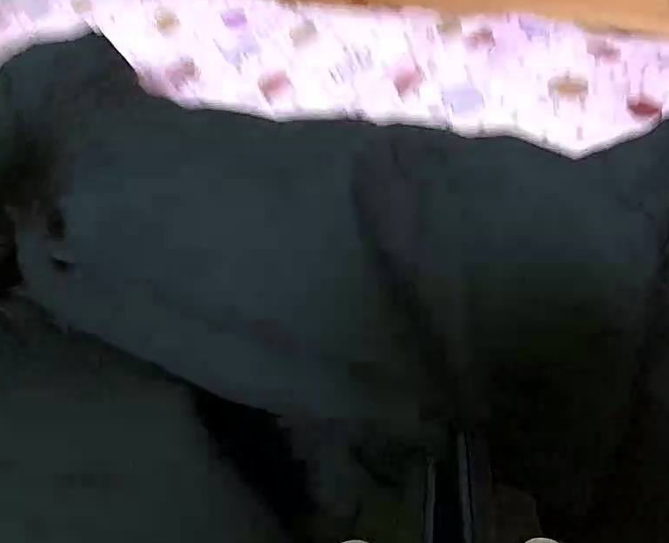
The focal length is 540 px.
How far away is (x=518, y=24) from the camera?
0.896 ft

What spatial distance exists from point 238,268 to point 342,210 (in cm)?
3.4

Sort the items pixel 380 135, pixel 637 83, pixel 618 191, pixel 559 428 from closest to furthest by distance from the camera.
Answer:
pixel 559 428 → pixel 618 191 → pixel 380 135 → pixel 637 83

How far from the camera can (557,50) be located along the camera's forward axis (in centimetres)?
24.9

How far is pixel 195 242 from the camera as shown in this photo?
0.526ft

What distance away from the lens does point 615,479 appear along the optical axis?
114 millimetres

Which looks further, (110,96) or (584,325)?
(110,96)

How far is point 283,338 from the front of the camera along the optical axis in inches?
5.81

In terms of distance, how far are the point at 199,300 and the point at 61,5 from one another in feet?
1.142

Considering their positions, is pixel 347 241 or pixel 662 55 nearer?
pixel 347 241

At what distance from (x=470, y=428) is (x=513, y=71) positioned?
0.186m

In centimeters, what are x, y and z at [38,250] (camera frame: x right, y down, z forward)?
(-10.9, -0.9, 17.8)

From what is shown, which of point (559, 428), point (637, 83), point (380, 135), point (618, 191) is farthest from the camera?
point (637, 83)

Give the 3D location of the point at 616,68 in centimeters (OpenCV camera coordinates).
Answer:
(13.7, -10.6, 23.5)

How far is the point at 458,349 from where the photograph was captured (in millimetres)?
134

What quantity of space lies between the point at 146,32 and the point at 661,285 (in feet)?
1.134

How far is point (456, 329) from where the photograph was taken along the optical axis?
5.33 inches

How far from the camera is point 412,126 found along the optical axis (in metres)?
0.176

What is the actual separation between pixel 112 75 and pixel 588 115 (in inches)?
9.72

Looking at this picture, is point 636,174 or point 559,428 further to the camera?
point 636,174

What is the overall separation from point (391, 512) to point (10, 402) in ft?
0.371

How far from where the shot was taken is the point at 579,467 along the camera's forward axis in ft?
0.389

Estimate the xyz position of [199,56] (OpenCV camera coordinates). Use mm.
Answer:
(-88, -133, 317)
